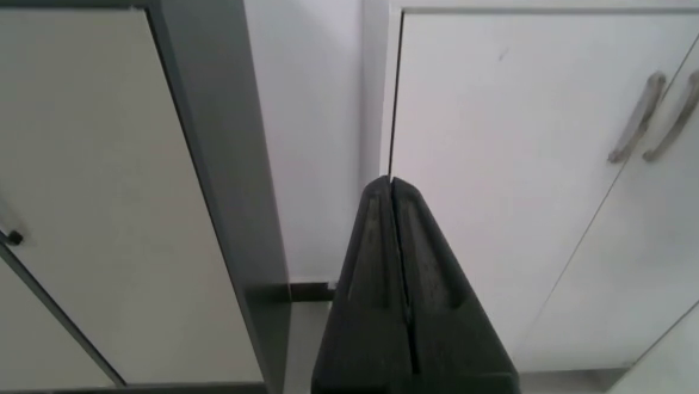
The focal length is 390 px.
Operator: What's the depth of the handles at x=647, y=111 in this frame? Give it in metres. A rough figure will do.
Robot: ~0.27 metres
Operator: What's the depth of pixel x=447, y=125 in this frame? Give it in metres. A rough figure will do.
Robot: ~0.28 metres
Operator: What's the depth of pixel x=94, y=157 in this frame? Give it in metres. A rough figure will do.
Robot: ~0.29 metres
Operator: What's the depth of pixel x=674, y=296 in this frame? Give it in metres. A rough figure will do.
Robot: ~0.46 metres
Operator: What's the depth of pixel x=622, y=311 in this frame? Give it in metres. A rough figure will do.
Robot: ~0.47 metres
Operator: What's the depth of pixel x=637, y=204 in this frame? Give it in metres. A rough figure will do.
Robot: ~0.34 metres
